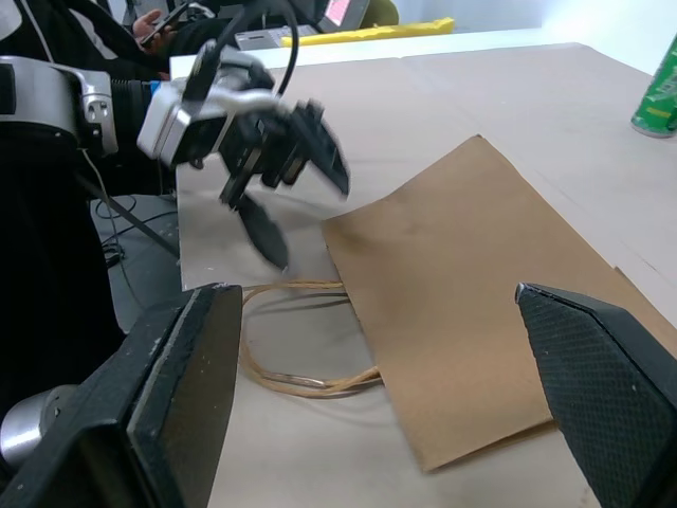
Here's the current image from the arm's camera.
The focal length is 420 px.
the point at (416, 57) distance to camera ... 72.1 cm
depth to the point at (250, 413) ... 24.5 cm
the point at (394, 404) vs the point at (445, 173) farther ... the point at (445, 173)
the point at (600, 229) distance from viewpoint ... 38.2 cm
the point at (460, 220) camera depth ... 30.3 cm
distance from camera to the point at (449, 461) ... 20.5 cm
